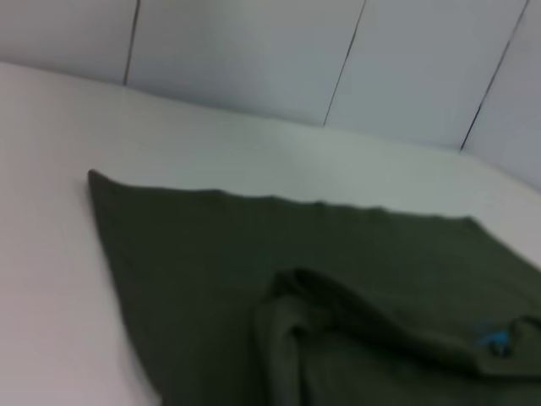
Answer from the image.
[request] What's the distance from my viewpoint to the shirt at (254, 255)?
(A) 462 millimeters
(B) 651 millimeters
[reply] A
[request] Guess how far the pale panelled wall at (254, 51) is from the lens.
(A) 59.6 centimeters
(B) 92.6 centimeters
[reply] B
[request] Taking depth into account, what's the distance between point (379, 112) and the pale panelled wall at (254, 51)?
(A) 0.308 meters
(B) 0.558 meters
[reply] A
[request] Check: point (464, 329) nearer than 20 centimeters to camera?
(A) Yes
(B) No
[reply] B
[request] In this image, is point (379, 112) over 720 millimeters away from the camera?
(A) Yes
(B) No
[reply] A
